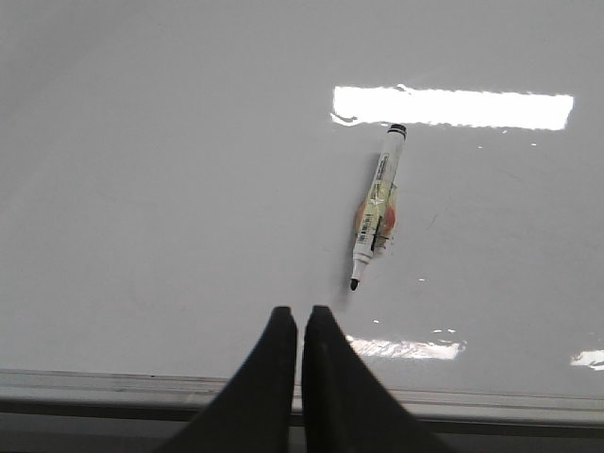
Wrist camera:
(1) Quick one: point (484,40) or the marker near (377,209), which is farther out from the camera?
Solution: point (484,40)
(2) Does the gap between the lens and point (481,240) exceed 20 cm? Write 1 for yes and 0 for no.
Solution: 1
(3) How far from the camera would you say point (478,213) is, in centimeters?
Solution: 37.7 cm
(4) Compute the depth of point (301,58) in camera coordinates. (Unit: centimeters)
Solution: 42.0 cm
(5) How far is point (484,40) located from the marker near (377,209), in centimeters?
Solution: 21.4 cm
